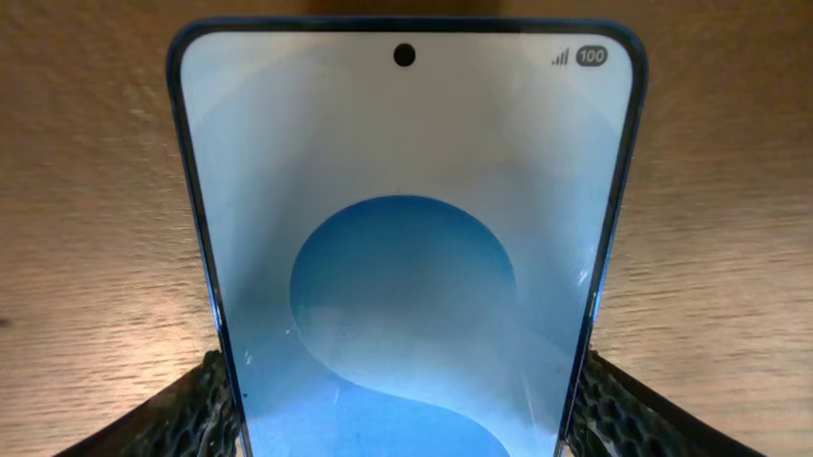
Query: how much sideways and how much vertical for the gripper to target the phone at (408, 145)
Result: The offset is 0.1 centimeters right and 5.4 centimeters up.
